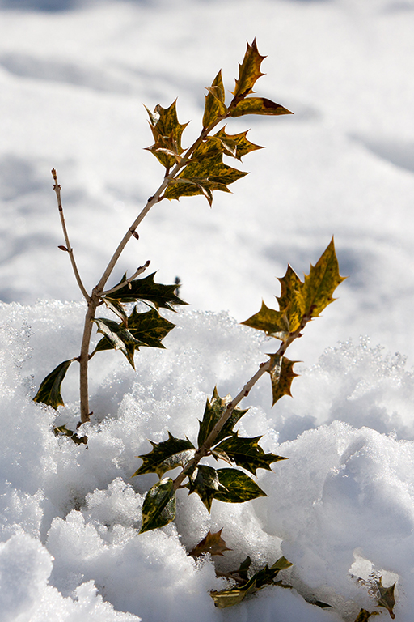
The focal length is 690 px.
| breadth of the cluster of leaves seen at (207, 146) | 0.066 metres. |
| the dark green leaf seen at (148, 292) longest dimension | 0.049 metres. |
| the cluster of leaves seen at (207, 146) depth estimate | 0.413 metres. |
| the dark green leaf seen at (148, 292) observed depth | 0.447 metres. |
